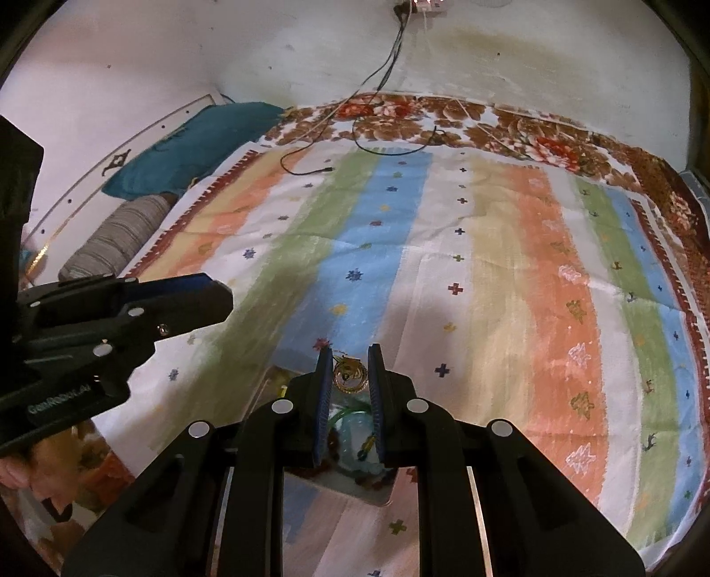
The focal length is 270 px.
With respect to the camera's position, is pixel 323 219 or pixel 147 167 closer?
pixel 323 219

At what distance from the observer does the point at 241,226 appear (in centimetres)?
51.3

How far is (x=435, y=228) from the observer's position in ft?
1.401

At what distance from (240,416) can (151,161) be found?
2.906 ft

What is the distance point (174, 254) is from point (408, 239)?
1.580 ft

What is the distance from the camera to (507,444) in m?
0.057

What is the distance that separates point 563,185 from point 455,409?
1.947 feet

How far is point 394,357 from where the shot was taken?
0.300 meters

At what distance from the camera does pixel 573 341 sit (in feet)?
0.870

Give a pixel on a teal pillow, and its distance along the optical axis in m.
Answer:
(191, 142), 0.689 m

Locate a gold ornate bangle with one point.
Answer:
[350, 377]

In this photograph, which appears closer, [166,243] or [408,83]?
[166,243]

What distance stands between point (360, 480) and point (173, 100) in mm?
1378

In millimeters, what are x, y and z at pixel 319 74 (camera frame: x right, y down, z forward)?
(-132, -827, 800)

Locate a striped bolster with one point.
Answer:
(115, 239)

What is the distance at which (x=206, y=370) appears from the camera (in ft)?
1.013

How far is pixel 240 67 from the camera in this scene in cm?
82.5

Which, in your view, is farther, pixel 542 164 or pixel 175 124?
pixel 175 124

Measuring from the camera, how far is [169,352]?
0.331m

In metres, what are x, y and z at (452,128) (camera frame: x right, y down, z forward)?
(0.292, -0.481, 0.674)
